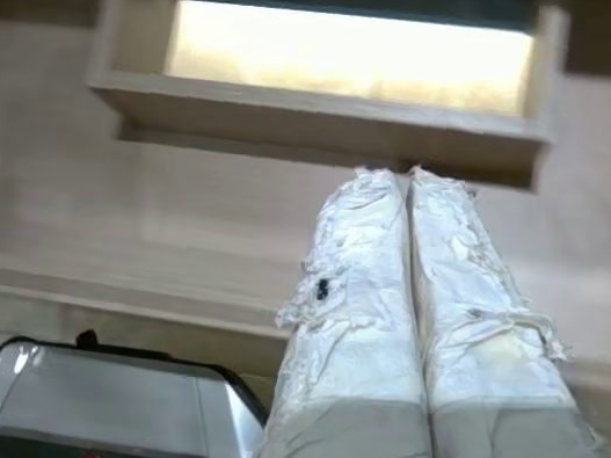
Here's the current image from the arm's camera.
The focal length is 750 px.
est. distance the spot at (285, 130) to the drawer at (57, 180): 26 cm
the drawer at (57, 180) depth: 81 cm
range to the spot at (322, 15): 84 cm
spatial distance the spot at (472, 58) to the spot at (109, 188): 41 cm
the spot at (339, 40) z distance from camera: 83 cm
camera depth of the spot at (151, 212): 79 cm
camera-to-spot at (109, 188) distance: 80 cm
